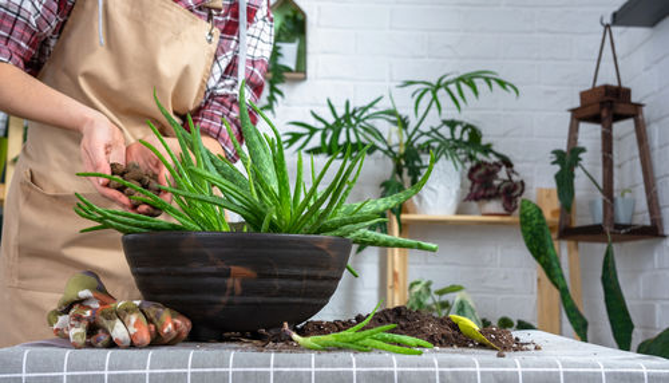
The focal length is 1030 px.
[request] Tell me the distance from the camera to the black ceramic bowl. (Unit: centimetres) Answer in a sentence.
[reply] The camera is 146 centimetres from the black ceramic bowl.
[request] Quick check: how far is the bowl rim at [234, 233] from the point at [278, 311] in centimetres? Tell me briefly.
[reply] Looks like 15 centimetres.
[request] Distance of the point at [228, 322] from the lens in centimetres? Answer in a sentence.
[reply] It's about 151 centimetres away.
[request] Distance of the bowl rim from the lens in centimetres? Answer in a sentence.
[reply] The bowl rim sits about 144 centimetres away.
[request] What distance separates the potted plant at [254, 247] from the camera in centimetres? Tell me briefly.
[reply] Looks like 145 centimetres.
[request] depth of the point at [278, 311]
(Unit: centimetres) Tell me briefly.
[reply] 151 centimetres, roughly.
